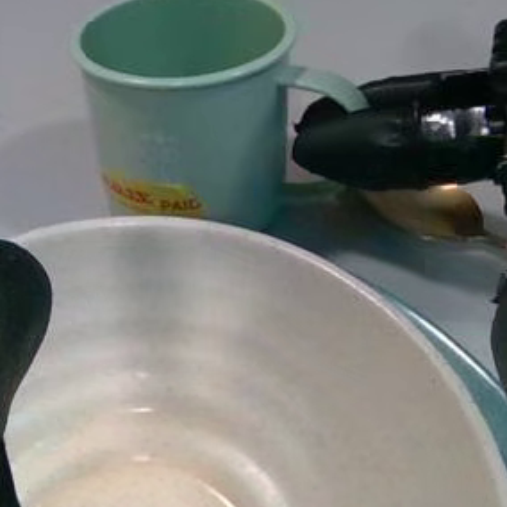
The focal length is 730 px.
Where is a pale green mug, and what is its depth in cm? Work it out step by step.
Pixel: (190, 140)
Edges: (94, 135), (345, 78)
Size in pixels = sqrt((345 - 94)^2 + (135 - 78)^2) = 257 px
Actual size: about 8.9 cm
Distance = focal length * actual size / size in pixels = 730 * 8.9 / 257 = 25.3 cm
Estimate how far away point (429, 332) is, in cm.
21.7
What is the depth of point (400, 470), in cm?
16.8
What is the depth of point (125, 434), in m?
0.206
